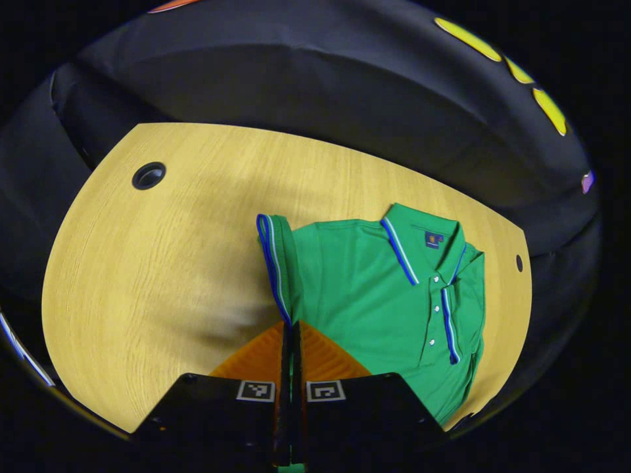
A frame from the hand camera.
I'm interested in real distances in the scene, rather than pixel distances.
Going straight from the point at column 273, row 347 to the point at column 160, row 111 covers 41.6 cm.
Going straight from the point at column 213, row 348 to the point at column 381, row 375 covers 15.8 cm.
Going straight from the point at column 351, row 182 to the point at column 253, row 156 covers 14.1 cm.
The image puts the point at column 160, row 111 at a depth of 22.2 cm.
